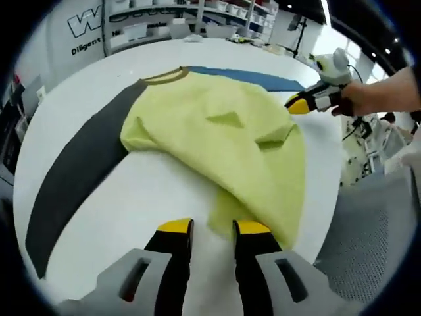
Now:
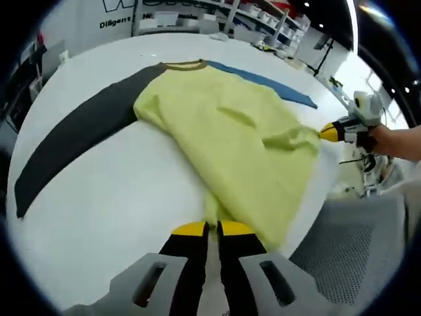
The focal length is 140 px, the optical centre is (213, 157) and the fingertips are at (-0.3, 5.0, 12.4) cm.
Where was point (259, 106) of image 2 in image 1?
[248, 105]
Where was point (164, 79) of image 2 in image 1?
[147, 96]
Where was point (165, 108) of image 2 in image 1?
[155, 128]
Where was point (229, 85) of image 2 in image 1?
[215, 89]
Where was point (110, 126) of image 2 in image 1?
[106, 163]
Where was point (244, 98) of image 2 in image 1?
[231, 99]
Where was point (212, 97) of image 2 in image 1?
[200, 105]
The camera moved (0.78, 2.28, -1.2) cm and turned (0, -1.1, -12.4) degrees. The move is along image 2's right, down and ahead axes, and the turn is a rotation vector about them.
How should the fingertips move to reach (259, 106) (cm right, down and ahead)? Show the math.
Same point in image 1: (248, 105)
Lens distortion: small
Corrected for the turn = (248, 105) rotated by (0, 1.1, 12.4) degrees = (261, 114)
Disparity in y = 114 - 106 = 8 px, too small to triangulate
Depth by eye ~ 25.1 cm
Right of the camera ~ 9.1 cm
Down from the camera ~ -9.9 cm
Offset = (right, down, depth) - fingertips = (9.1, -9.9, 25.1) - (-0.3, 5.0, 12.4) = (9.4, -14.9, 12.7) cm
If I closed now, would that point be between the fingertips? no
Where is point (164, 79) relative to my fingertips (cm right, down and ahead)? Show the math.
Same point in image 1: (147, 96)
Lens distortion: too large to triangulate
Depth by eye ~ 24.4 cm
Right of the camera ~ -10.0 cm
Down from the camera ~ -16.2 cm
Offset = (right, down, depth) - fingertips = (-10.0, -16.2, 24.4) - (-0.3, 5.0, 12.4) = (-9.7, -21.2, 12.0) cm
If I closed now, would that point be between the fingertips? no
